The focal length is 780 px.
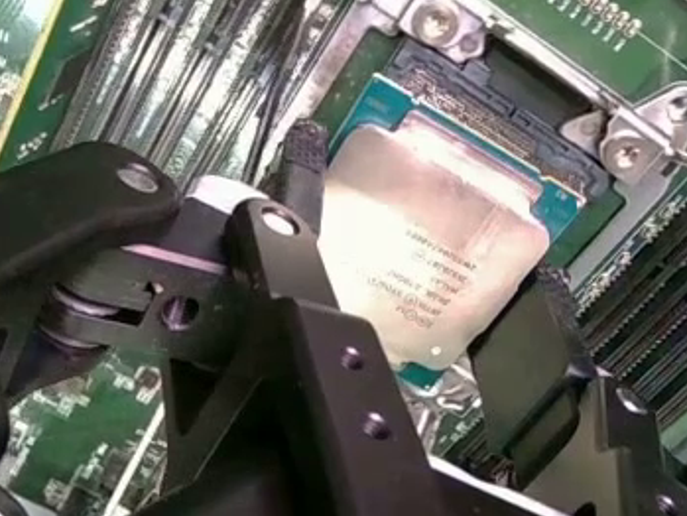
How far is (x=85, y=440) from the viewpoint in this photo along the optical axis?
8.42 inches

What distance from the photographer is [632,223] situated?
0.167 meters

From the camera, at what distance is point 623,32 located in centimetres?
15.1

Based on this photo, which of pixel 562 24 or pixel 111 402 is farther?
pixel 111 402

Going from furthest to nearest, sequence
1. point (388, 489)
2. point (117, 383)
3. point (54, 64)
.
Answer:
point (117, 383)
point (54, 64)
point (388, 489)

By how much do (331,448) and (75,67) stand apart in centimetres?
10.8

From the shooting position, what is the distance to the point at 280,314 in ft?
0.290

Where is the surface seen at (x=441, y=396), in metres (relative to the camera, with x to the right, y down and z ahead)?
(0.024, 0.034, 0.193)

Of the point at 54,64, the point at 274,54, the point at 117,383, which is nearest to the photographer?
the point at 54,64

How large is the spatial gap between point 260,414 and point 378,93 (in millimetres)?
80

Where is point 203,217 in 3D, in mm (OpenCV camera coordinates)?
(-20, -6, 114)

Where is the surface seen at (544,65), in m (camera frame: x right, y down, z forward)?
(0.038, -0.037, 0.151)

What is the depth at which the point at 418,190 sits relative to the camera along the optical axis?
14.0 cm

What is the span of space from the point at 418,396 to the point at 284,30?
0.092 metres

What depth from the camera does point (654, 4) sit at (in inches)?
5.84

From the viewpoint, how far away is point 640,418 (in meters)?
0.115

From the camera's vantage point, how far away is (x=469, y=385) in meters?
0.190

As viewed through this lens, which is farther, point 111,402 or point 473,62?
point 111,402

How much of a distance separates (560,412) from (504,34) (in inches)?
2.79

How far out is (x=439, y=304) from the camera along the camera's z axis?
0.492ft

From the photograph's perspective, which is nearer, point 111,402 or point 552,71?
point 552,71

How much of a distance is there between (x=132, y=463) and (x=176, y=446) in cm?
12.3

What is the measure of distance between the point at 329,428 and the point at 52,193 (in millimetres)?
45
